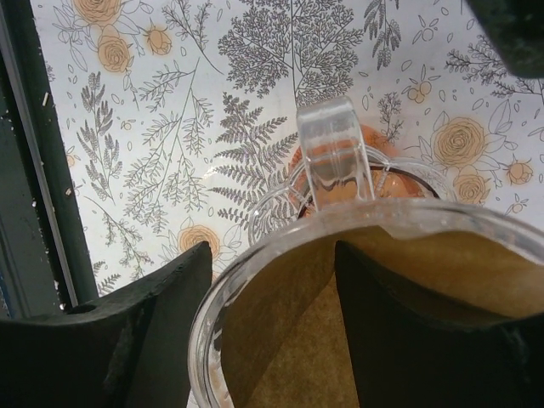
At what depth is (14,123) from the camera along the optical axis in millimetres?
292

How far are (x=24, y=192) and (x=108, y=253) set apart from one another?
96 millimetres

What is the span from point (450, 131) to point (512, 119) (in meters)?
0.046

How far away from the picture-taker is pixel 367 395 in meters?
0.100

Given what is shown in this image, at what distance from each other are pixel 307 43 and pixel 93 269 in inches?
11.34

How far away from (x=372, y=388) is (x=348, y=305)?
0.032 meters

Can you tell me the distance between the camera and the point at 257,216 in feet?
0.973

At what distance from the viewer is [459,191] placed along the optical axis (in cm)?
27.3

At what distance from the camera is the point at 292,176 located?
0.282 m

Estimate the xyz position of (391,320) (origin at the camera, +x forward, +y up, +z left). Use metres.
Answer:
(0.078, -0.027, -0.027)

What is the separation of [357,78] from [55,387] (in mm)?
258

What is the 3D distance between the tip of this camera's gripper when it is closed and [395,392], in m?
0.082

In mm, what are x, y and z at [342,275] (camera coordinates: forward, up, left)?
(134, -27, -27)

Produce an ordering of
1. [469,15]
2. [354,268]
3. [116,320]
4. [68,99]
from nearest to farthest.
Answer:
[116,320] < [354,268] < [469,15] < [68,99]

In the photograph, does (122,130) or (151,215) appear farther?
(151,215)

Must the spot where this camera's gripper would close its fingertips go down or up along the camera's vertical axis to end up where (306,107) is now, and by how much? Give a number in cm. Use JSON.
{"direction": "up", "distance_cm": 9.6}

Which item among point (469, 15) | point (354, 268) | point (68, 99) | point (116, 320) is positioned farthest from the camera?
point (68, 99)

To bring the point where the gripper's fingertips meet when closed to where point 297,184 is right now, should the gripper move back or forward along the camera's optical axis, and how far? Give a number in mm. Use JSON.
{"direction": "forward", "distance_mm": 135}

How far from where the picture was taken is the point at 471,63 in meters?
0.243

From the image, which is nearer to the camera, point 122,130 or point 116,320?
point 116,320

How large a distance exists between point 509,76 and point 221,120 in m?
0.221

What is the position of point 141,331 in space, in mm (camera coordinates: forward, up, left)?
(73, -27, 29)

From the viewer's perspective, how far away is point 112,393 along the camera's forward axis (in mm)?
65

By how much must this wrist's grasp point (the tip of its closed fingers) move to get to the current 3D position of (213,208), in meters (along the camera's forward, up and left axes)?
(0.149, 0.018, 0.053)

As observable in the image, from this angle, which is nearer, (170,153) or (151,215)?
(170,153)

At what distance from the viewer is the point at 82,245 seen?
0.327m

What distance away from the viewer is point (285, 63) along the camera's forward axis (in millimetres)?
255
